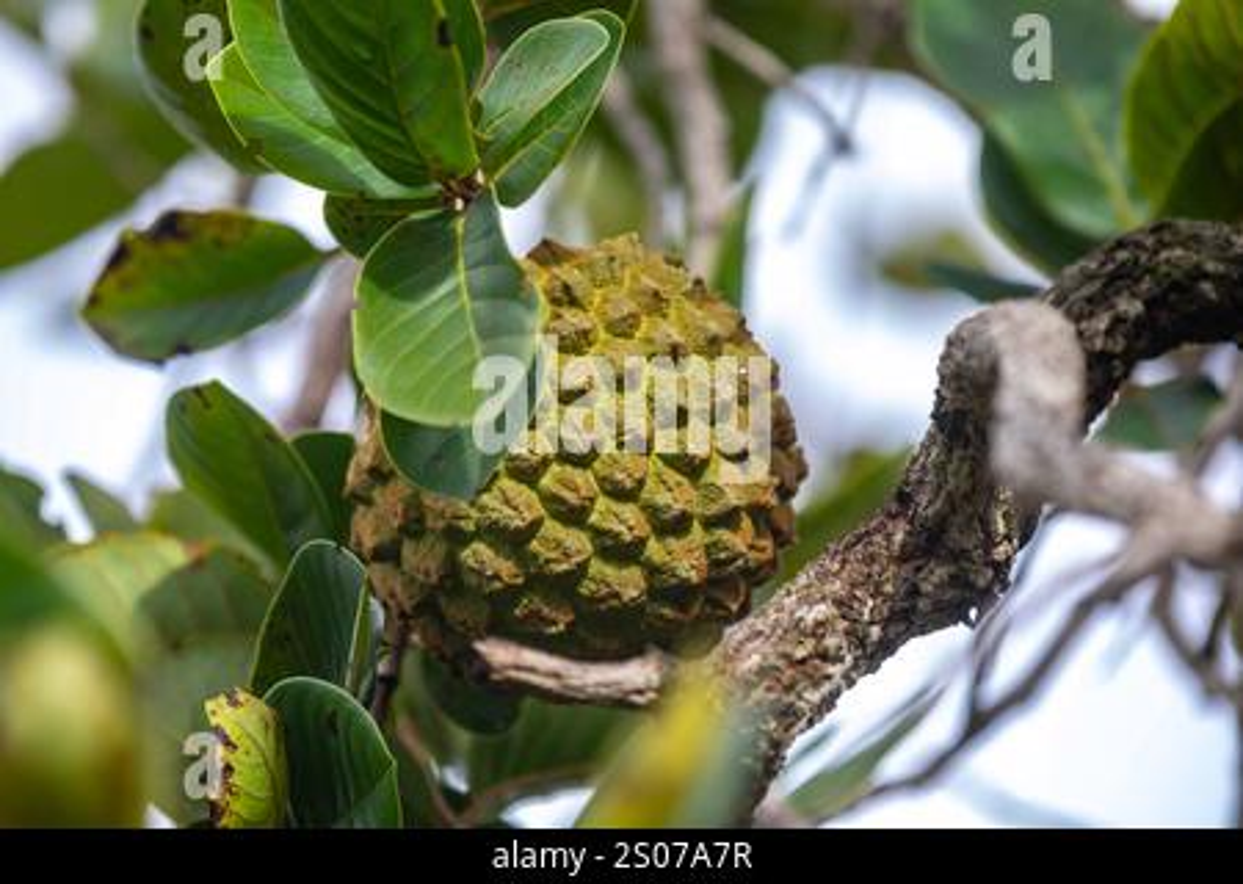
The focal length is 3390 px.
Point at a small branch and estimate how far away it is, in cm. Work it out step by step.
Position in the image: (573, 675)
Edges: (479, 661), (661, 686)
Size in the image = √((661 − 479)² + (686 − 661)²) = 184 px
Actual size ≈ 4.7 cm
Depth = focal length × actual size / size in the image = 3390 × 4.7 / 184 = 86.6 cm
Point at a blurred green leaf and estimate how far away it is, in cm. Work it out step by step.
Position in the image: (194, 661)
Edges: (161, 808), (222, 551)
Size in the image = √((222 − 161)² + (808 − 551)²) = 264 px
Actual size ≈ 8.6 cm
Depth = focal length × actual size / size in the image = 3390 × 8.6 / 264 = 110.4 cm
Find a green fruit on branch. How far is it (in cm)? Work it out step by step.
Position in the image: (598, 498)
Edges: (421, 642), (752, 343)
Size in the image = √((752 − 421)² + (642 − 343)²) = 446 px
Actual size ≈ 13.0 cm
Depth = focal length × actual size / size in the image = 3390 × 13.0 / 446 = 98.8 cm
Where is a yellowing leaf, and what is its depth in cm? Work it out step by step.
Position in the image: (249, 763)
Edges: (238, 692), (255, 827)
Size in the image = √((255 − 238)² + (827 − 692)²) = 136 px
Actual size ≈ 3.6 cm
Depth = focal length × actual size / size in the image = 3390 × 3.6 / 136 = 89.7 cm
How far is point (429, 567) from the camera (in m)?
0.984
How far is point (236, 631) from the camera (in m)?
1.111
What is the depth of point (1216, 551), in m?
0.757
